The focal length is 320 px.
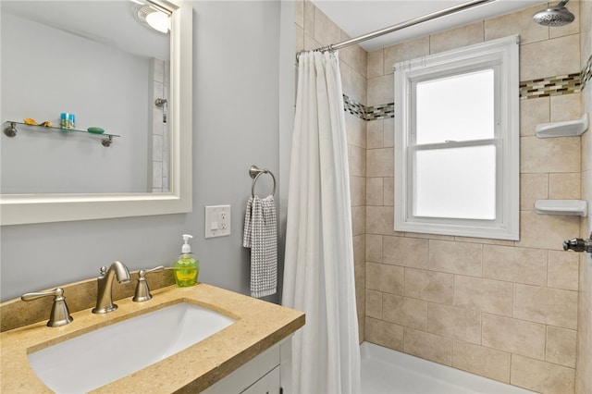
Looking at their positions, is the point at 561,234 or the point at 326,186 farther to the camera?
the point at 561,234

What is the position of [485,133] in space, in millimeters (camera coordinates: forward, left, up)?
(2072, -1243, 416)

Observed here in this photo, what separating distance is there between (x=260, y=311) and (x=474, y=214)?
5.85 feet

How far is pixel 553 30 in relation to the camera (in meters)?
1.81

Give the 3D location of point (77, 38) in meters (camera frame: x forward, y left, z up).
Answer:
(0.95, 0.66, 0.48)

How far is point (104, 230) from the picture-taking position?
0.99 m

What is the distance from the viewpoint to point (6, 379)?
58 cm

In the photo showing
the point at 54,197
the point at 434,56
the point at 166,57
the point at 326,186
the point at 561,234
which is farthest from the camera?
the point at 434,56

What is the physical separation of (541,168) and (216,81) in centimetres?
188

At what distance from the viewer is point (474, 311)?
207 centimetres

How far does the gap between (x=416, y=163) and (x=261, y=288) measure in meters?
1.53

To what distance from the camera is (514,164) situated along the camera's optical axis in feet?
6.30

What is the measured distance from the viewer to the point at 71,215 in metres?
0.90

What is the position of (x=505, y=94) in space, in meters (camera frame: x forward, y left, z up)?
(1.95, -1.30, 0.63)

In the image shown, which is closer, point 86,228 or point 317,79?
point 86,228

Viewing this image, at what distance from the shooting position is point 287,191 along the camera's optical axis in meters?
1.67

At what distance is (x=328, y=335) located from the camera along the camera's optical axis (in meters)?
1.43

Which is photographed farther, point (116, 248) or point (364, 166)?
point (364, 166)

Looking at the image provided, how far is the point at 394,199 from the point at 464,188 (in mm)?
470

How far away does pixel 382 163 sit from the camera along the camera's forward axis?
7.94 feet

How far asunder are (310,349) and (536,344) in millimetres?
1448

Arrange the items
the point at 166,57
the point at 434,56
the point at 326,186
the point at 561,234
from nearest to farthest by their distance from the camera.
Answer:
the point at 166,57 < the point at 326,186 < the point at 561,234 < the point at 434,56

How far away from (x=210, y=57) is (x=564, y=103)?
6.35ft
